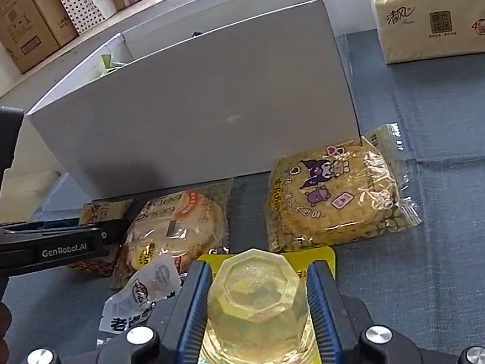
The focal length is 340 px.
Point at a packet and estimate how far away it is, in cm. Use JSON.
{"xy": [334, 194], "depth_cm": 20.5}
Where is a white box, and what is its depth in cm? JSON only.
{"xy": [235, 82], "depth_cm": 21.7}
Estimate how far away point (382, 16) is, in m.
0.291
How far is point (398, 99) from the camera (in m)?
0.279
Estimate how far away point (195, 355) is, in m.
0.084
